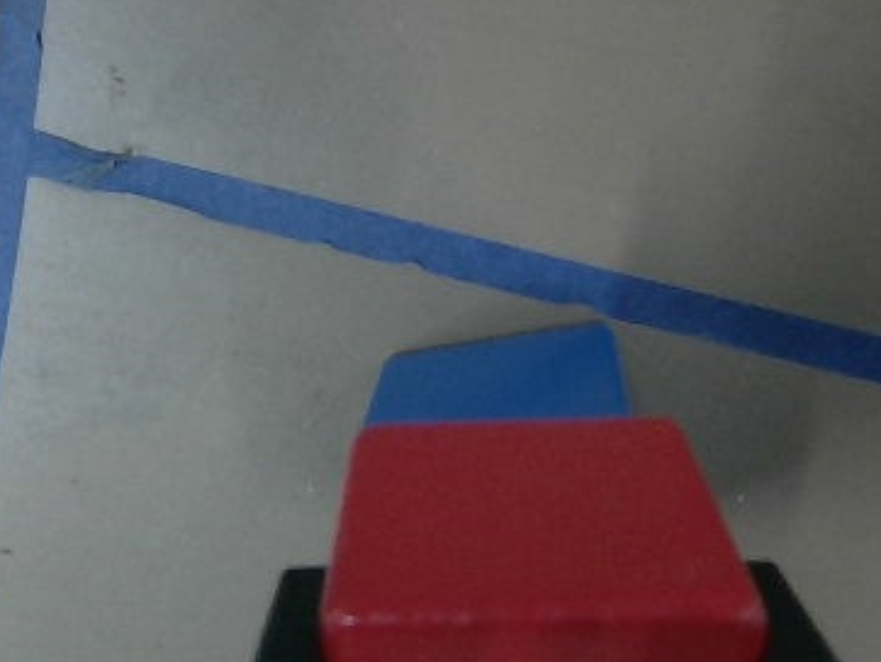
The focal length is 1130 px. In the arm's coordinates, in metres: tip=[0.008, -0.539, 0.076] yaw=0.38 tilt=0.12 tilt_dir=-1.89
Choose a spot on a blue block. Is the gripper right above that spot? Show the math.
Blue block: pixel (560, 371)
Where the gripper would land: (526, 626)
Offset right in the picture ≈ 0.007 m
Offset up in the picture ≈ 0.017 m
Picture right, in the arm's axes = (cos(yaw), sin(yaw)) = (cos(0.38), sin(0.38)) = (0.929, 0.371)
Picture up, in the arm's axes = (-sin(yaw), cos(yaw)) = (-0.371, 0.929)
Move = offset right × picture right + offset up × picture up = 0.007 × (0.929, 0.371) + 0.017 × (-0.371, 0.929) = (0.000, 0.018) m
Goal = tip + move = (0.008, -0.539) + (0.000, 0.018) = (0.008, -0.521) m
Distance to move = √(0.000² + 0.018²) = 0.018 m
Lined up (within 0.02 m)? 0.018 < 0.02, so yes
